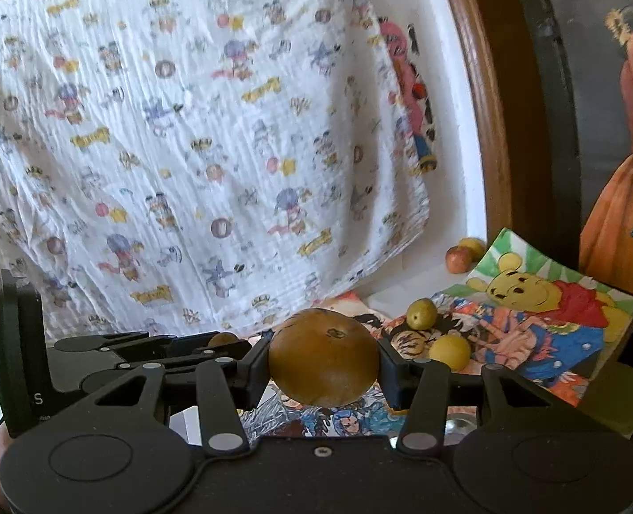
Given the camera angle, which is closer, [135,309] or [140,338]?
[140,338]

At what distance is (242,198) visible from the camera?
1.764ft

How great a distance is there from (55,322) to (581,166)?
120.1 cm

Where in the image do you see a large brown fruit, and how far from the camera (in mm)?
[323,357], 116 mm

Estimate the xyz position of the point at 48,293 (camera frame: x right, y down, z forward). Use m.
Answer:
(-0.482, 0.060, 0.449)

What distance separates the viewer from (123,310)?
0.51 meters

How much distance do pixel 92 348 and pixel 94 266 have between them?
36.1cm

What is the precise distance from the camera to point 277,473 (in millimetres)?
48

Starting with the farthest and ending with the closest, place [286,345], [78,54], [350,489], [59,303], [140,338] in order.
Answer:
[59,303] → [78,54] → [140,338] → [286,345] → [350,489]

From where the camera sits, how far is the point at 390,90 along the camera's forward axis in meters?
0.60

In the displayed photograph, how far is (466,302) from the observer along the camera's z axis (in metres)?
0.58

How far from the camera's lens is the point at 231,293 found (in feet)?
1.88

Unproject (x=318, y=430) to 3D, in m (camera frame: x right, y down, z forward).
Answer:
(0.002, 0.226, 0.391)

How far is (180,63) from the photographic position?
1.489 ft

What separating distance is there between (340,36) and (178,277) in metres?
0.53

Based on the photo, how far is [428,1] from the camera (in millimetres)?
601

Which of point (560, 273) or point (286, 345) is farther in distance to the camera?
point (560, 273)

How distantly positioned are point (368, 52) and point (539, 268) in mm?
585
